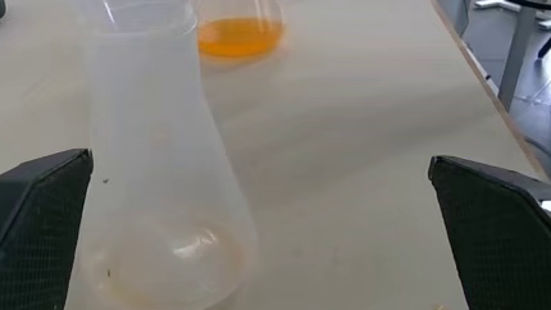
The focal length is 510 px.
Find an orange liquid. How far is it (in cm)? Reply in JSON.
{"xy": [230, 36], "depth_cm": 47.2}
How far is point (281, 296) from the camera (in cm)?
23.5
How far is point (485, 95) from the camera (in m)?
0.395
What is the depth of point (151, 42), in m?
0.163
